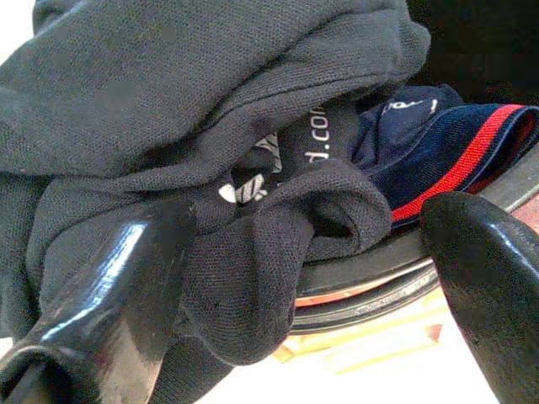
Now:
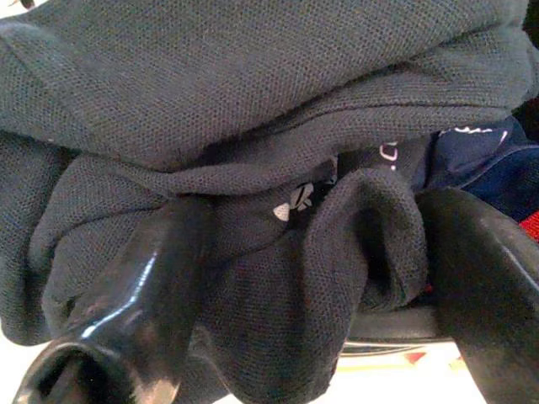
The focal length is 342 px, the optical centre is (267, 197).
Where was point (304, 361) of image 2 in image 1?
[264, 309]
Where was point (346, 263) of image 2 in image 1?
[285, 228]
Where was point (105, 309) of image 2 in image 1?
moved
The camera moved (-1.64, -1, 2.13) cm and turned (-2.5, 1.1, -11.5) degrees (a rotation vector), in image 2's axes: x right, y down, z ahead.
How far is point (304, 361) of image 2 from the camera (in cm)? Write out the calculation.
Same point in image 1: (264, 309)
Lens distortion: small
Corrected for the turn = (264, 309) rotated by (2.5, -1.1, 11.5) degrees = (237, 289)
Parallax in y = 289 - 361 = -72 px
Pixels from centre = 289 - 197 = 92 px
Depth = (focal length * move down - pixels from centre * move ahead) / parallax = (342 * (-1) - 92 * 2.13) / (-72) = (-342 - 195.96) / (-72) = -537.96 / (-72) = 7.5 cm
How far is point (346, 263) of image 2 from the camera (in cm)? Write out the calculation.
Same point in image 1: (285, 228)
Lens distortion: small
Corrected for the turn = (285, 228) rotated by (2.5, -1.1, 11.5) degrees = (273, 215)
Parallax in x = 273 - 346 = -73 px
Pixels from centre = 273 - 267 = 6 px
Depth = (focal length * move right - pixels from centre * move ahead) / parallax = (342 * (-1.64) - 6 * 2.13) / (-73) = (-560.88 - 12.78) / (-73) = -573.66 / (-73) = 7.9 cm
